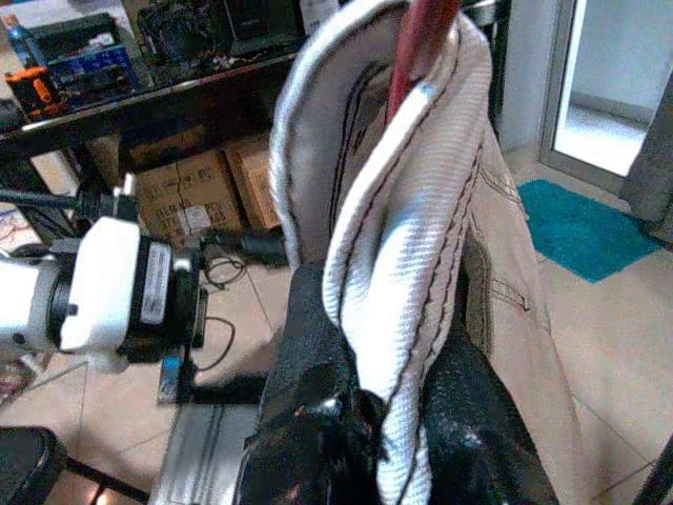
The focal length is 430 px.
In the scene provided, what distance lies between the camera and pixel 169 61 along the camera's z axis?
104.9 centimetres

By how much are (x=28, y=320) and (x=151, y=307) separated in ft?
0.19

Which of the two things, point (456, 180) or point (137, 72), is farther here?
point (137, 72)

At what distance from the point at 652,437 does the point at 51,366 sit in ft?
4.97

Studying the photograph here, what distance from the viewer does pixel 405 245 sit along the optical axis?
6.0cm

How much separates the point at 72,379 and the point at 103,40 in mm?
899

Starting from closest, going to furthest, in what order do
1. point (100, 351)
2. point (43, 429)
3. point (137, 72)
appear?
1. point (100, 351)
2. point (43, 429)
3. point (137, 72)

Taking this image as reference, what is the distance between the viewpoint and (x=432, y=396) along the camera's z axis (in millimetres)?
61

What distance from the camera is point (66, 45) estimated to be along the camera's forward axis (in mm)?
1032

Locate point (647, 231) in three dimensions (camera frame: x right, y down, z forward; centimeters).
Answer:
(86.4, -4.9, 118.6)

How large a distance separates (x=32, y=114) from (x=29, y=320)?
3.119 feet

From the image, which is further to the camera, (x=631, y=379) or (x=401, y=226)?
(x=631, y=379)

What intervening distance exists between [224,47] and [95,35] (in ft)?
0.99

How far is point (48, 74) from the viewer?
942 millimetres

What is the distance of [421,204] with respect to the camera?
0.06 metres

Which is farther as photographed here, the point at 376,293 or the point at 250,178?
the point at 250,178

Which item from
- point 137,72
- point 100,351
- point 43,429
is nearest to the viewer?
point 100,351

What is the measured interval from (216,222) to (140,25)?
2.000 feet

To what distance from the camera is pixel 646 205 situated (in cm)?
107.3

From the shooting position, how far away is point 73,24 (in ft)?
3.39

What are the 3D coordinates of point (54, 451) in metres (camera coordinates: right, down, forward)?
(-0.442, 0.316, 0.666)

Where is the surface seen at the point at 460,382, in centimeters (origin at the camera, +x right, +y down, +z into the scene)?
(1.7, 1.9, 6.1)

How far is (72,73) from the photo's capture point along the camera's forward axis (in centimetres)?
97.2
